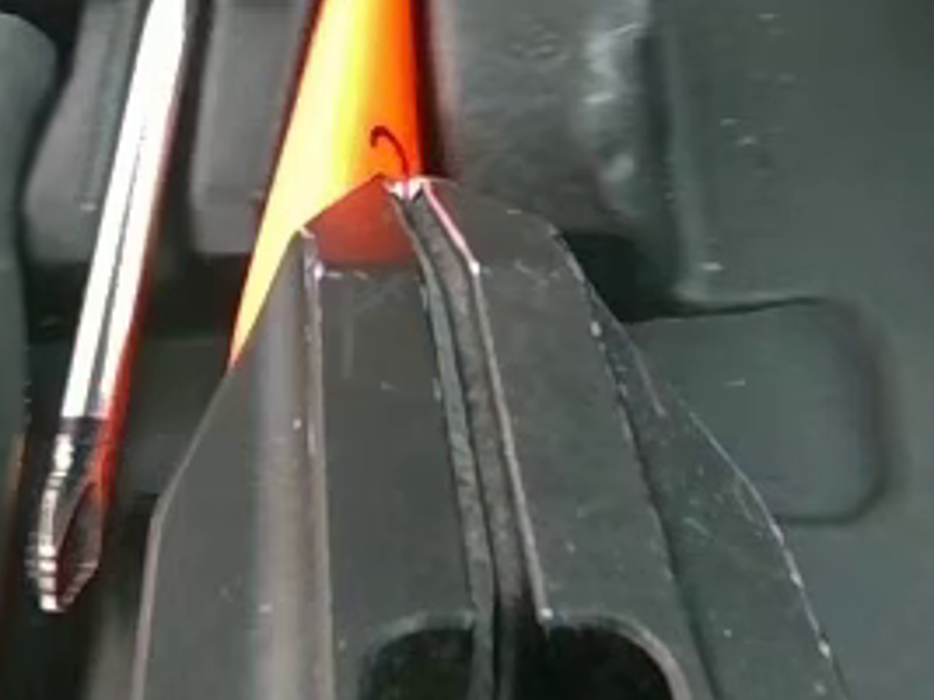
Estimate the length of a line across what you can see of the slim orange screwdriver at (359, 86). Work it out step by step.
Physical size ~ 1.1 cm
Endpoints: (302, 72), (420, 102)
Size in pixels = sqrt((420 - 302)**2 + (102 - 72)**2) = 122 px
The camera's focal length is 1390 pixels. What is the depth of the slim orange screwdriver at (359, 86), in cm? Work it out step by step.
Distance = focal length * physical size / size in pixels = 1390 * 1.1 / 122 = 12.5 cm
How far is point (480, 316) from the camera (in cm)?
7.2
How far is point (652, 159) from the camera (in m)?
0.116
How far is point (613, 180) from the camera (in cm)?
11.2
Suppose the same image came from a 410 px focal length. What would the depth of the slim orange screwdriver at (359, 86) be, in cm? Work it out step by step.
Distance = focal length * physical size / size in pixels = 410 * 1.1 / 122 = 3.7 cm
